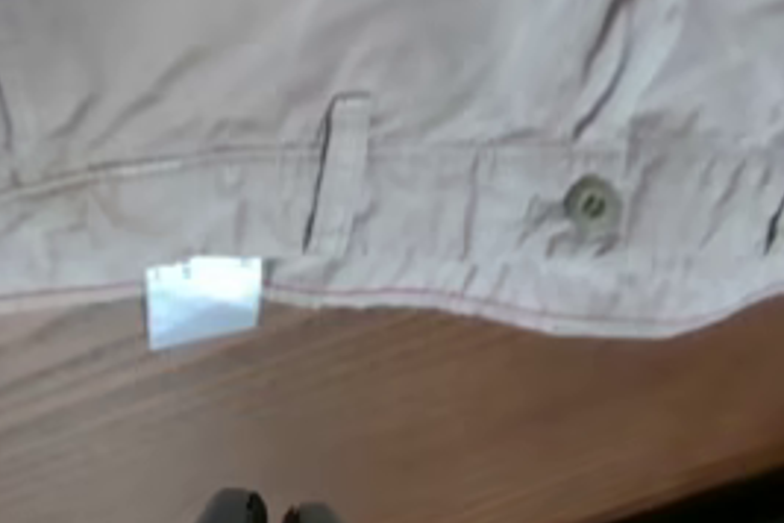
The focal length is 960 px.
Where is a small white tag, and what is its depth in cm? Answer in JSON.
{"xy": [201, 289], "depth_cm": 29.9}
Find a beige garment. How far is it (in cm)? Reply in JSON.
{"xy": [553, 1], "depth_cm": 28.5}
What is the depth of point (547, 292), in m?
0.323
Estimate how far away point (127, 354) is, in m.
0.315
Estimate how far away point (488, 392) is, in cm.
38.6
